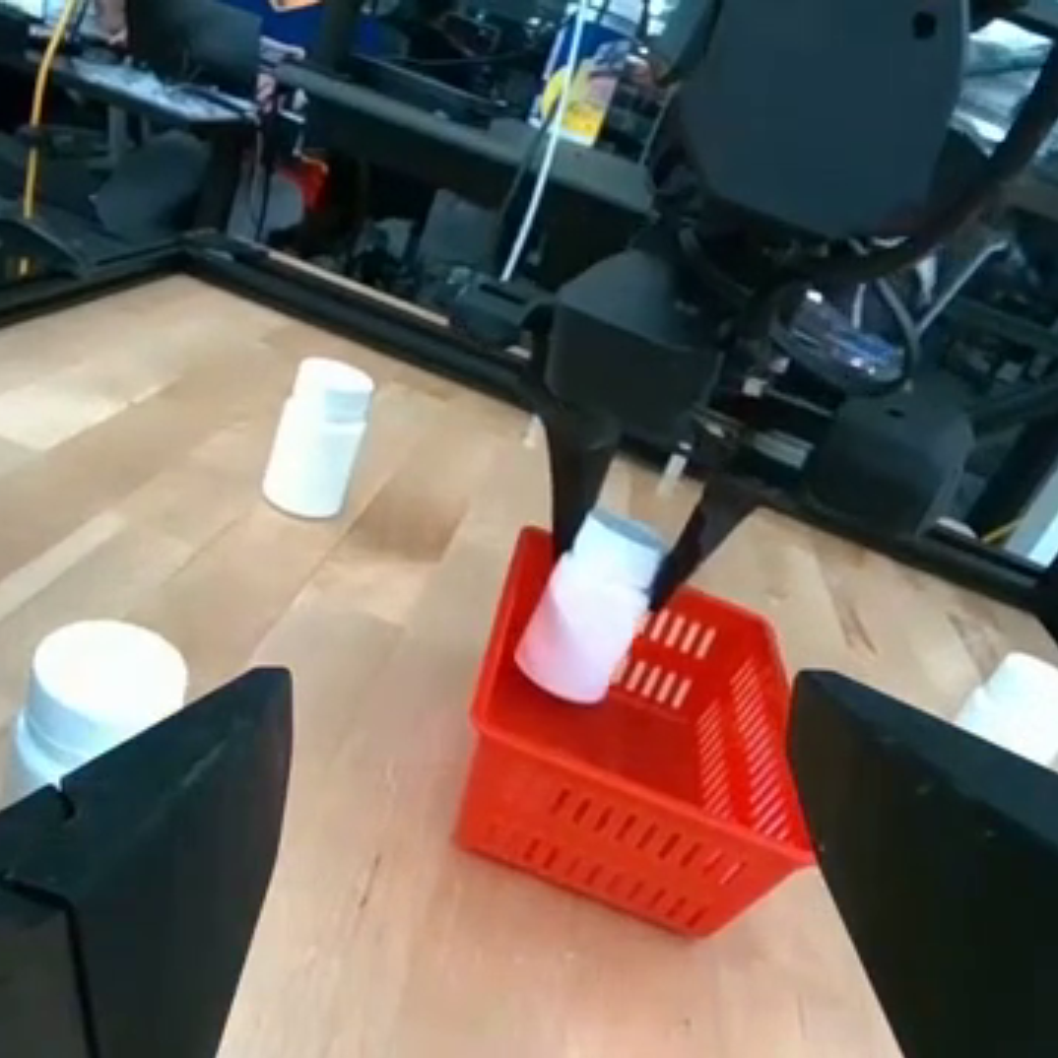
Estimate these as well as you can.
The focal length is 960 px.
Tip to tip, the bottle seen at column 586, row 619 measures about 7.7 cm.
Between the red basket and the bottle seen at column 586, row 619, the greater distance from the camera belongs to the bottle.
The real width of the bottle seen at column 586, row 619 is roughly 3.8 cm.
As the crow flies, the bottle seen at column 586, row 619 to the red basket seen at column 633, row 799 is 10.0 cm.
